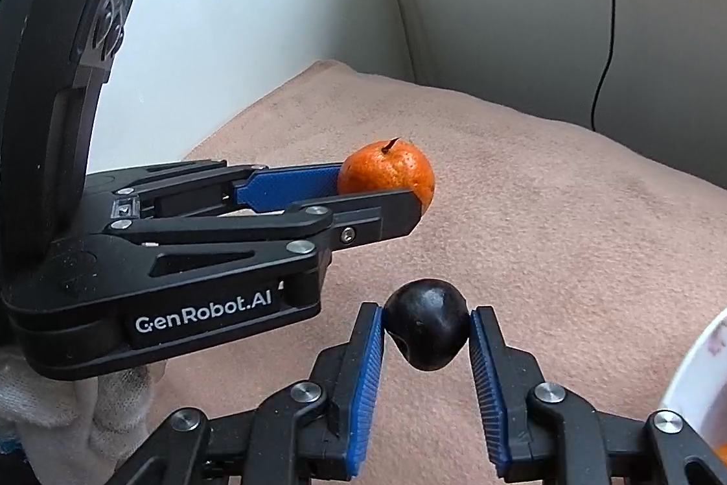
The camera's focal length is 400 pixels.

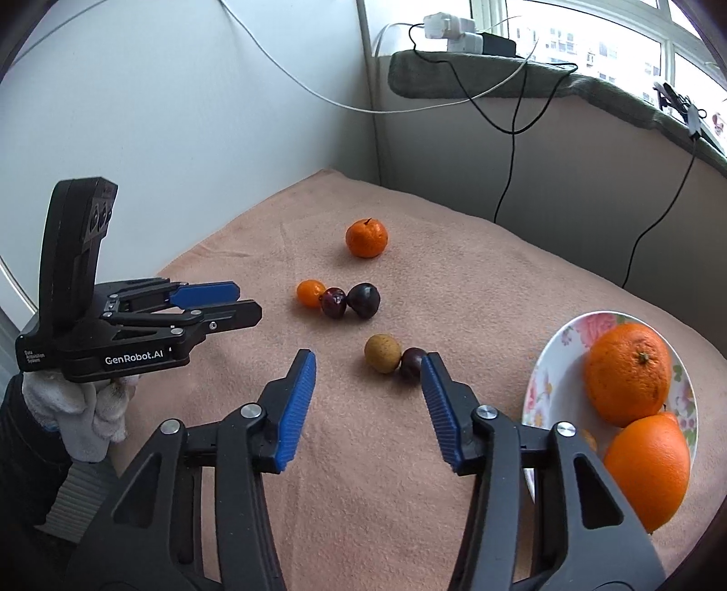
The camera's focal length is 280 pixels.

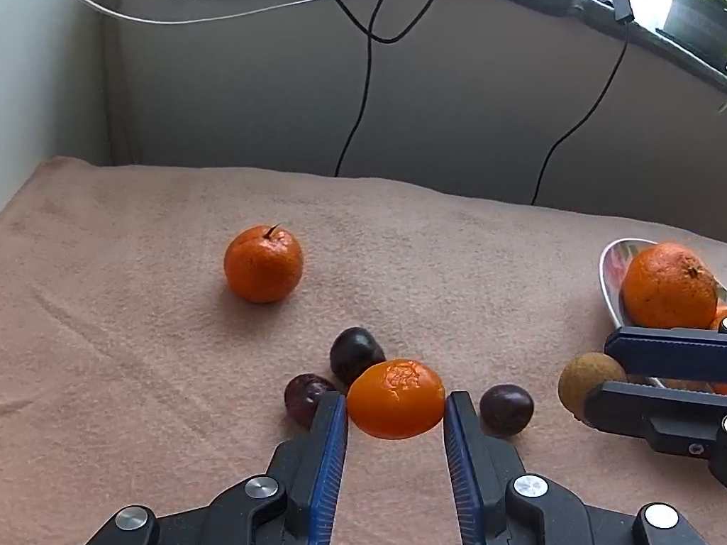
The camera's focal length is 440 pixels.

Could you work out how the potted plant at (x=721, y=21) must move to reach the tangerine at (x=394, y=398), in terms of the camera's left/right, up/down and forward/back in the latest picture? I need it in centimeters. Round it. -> 47 cm left; 42 cm down; 29 cm back
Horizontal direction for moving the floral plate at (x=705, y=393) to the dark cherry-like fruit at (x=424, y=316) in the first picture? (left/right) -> Left
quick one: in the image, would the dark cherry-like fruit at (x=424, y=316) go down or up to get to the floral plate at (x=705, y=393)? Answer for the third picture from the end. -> Down
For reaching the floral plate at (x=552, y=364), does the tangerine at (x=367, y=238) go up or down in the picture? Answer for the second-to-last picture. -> Down
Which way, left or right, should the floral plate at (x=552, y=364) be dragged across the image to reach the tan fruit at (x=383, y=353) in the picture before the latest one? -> Left
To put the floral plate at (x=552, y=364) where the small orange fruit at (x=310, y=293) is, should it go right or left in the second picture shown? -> Left
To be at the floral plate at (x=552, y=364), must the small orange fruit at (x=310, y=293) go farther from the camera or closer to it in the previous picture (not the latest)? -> Closer
